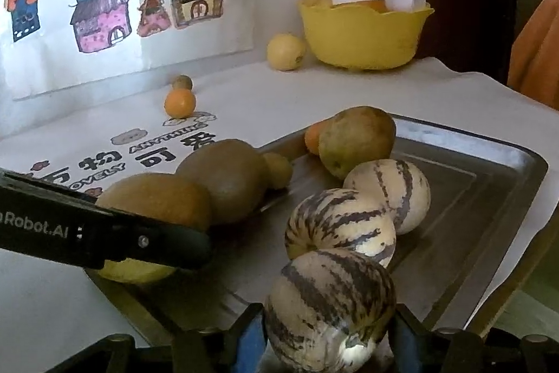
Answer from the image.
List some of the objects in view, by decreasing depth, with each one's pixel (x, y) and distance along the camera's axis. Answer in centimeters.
- yellow round fruit: [285, 52]; 54.7 cm
- brown round fruit: [182, 81]; 46.9 cm
- small orange fruit: [180, 103]; 40.1 cm
- small orange fruit: [312, 135]; 32.9 cm
- brown round fruit: [280, 169]; 27.9 cm
- brown round fruit: [355, 136]; 27.7 cm
- brown round fruit: [236, 177]; 23.1 cm
- brown round fruit: [169, 198]; 18.9 cm
- yellow round fruit: [128, 271]; 17.7 cm

